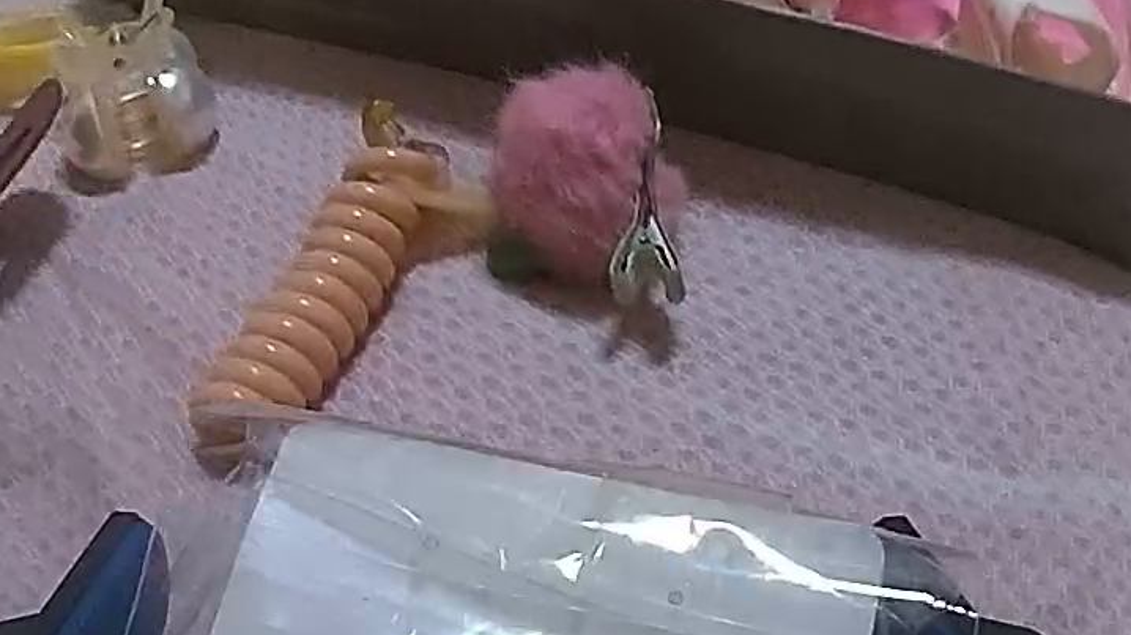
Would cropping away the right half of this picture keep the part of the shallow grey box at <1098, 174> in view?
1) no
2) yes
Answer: 1
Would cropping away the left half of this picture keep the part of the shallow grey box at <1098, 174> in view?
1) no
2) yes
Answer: 2
